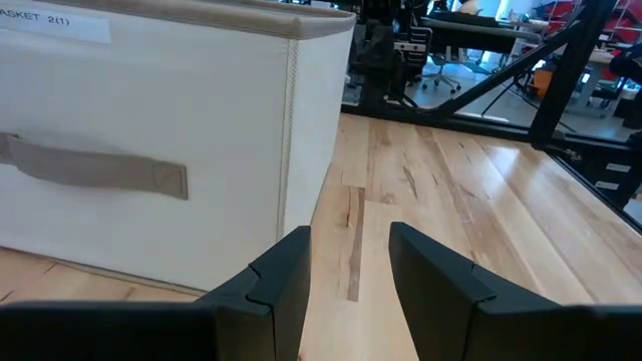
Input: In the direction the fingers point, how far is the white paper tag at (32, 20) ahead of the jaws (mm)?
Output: 102 millimetres
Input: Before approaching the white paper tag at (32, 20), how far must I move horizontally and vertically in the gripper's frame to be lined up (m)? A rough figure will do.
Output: 0.17 metres left and 0.08 metres up
